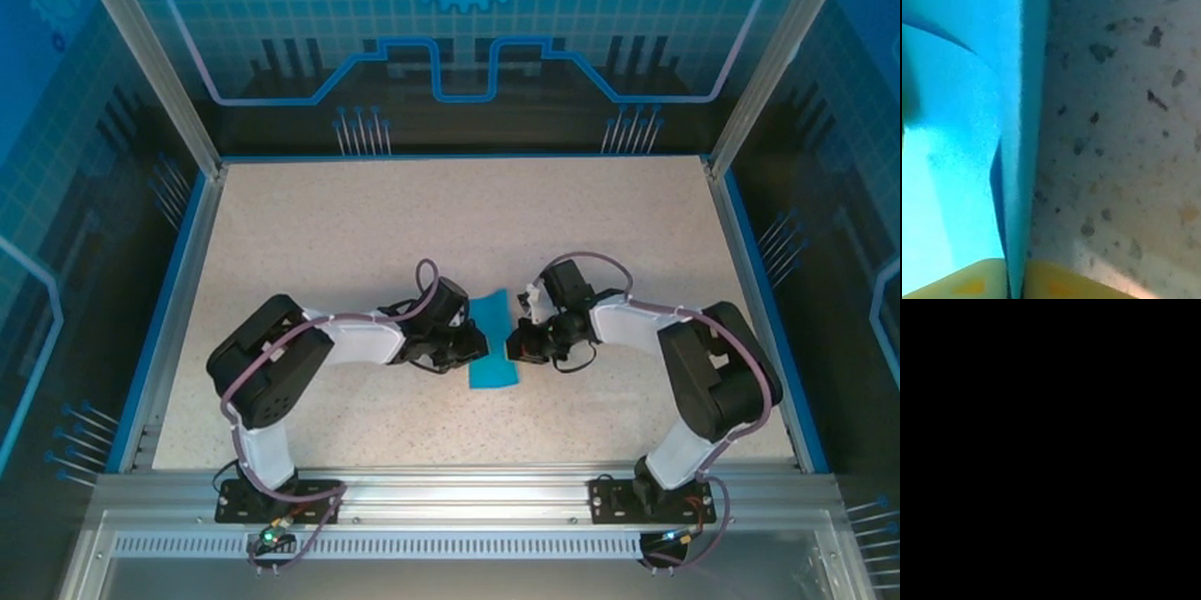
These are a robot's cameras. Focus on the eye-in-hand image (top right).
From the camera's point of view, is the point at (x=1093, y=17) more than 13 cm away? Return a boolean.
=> false
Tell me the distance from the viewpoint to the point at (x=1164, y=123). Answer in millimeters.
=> Approximately 88 mm.
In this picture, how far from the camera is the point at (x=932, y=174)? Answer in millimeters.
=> 123 mm, roughly.
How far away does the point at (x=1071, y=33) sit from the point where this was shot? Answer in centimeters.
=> Maybe 9.1 cm.
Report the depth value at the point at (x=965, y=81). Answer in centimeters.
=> Roughly 10.5 cm.
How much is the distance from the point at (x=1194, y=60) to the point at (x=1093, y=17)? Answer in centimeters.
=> Best guess: 1.8 cm.
